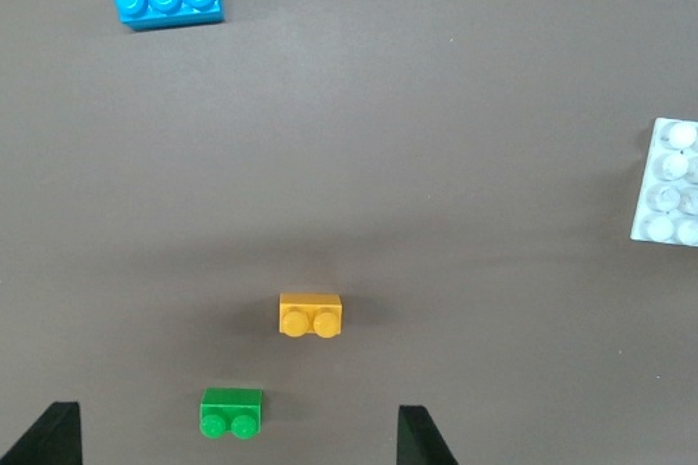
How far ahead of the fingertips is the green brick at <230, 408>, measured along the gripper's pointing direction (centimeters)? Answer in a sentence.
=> The approach depth from the fingertips to the green brick at <230, 408> is about 38.3 cm.
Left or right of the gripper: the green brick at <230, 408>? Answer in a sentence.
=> With respect to the fingers, the green brick at <230, 408> is located on the left.
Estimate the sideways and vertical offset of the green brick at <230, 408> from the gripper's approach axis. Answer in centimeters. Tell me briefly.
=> Go 3.8 cm left and 17.7 cm down.
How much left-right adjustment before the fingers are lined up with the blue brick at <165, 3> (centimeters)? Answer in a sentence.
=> The left/right displacement of the blue brick at <165, 3> relative to the tool tip is 9.1 cm left.
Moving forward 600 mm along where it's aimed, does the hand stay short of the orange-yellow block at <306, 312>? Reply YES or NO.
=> NO.
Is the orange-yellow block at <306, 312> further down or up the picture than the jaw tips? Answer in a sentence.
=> In the picture, the orange-yellow block at <306, 312> appears further up.
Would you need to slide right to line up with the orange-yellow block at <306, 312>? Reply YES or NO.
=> YES.
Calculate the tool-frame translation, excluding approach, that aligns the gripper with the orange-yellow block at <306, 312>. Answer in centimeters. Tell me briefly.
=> Go 4.1 cm right and 7.0 cm down.
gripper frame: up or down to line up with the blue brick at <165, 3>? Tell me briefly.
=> Move the gripper up.
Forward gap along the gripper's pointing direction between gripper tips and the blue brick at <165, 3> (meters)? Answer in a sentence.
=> To be level with the blue brick at <165, 3>, the gripper must still advance 0.348 m.
